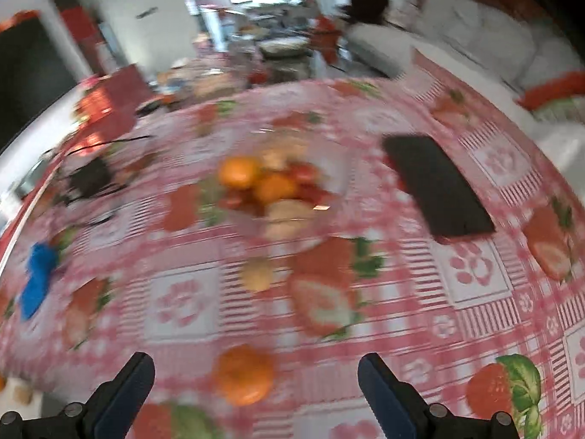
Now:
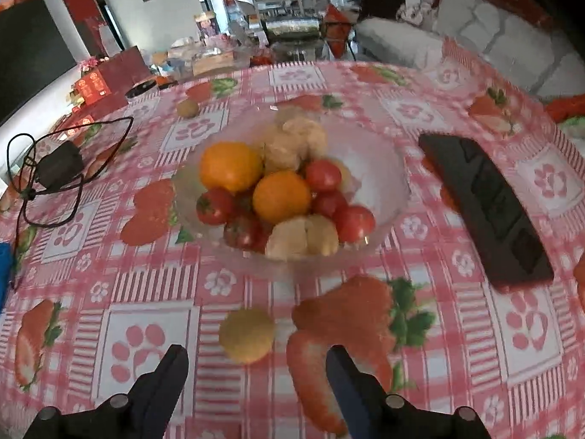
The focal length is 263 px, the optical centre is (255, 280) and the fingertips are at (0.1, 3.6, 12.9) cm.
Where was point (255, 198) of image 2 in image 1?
[255, 191]
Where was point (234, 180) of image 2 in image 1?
[243, 182]
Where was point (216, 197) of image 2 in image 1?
[232, 193]
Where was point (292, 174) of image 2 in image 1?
[281, 175]
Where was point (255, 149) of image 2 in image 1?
[257, 161]
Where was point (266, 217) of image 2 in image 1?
[265, 203]
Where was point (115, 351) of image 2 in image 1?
[159, 302]
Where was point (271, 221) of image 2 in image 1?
[268, 205]
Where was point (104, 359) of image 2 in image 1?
[150, 310]
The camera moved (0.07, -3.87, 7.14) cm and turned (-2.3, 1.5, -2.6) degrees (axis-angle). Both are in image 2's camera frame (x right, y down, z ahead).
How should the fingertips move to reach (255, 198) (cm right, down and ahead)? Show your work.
Match in image 1: (255, 191)
Lens distortion: too large to triangulate
Estimated depth ~ 13.8 cm
Right of the camera = (x - centre x) * depth / focal length = (255 - 255) * 13.8 / 263 = 0.0 cm
Down from the camera = (y - centre y) * depth / focal length = (198 - 280) * 13.8 / 263 = -4.3 cm
Offset = (right, down, depth) - fingertips = (0.0, -4.3, 13.8) - (0.1, 3.6, 12.9) = (-0.1, -7.9, 0.9) cm
Between the fingers? no
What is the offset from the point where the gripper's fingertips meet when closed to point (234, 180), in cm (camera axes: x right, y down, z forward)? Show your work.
Match in image 1: (243, 182)
Lens distortion: too large to triangulate
Estimated depth ~ 13.5 cm
Right of the camera ~ -1.2 cm
Down from the camera ~ -5.4 cm
Offset = (right, down, depth) - fingertips = (-1.2, -5.4, 13.5) - (0.1, 3.6, 12.9) = (-1.3, -9.0, 0.6) cm
Between the fingers? no
